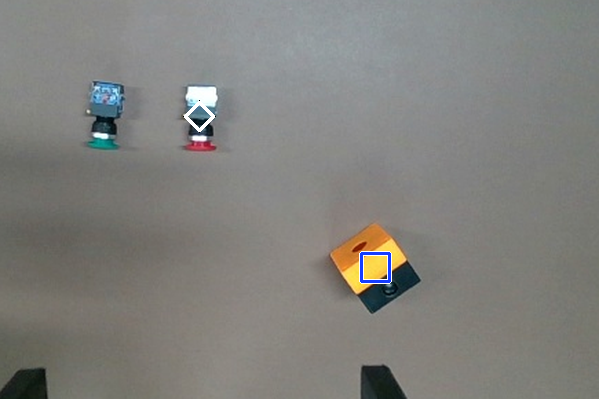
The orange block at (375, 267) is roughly 7.5 cm across.
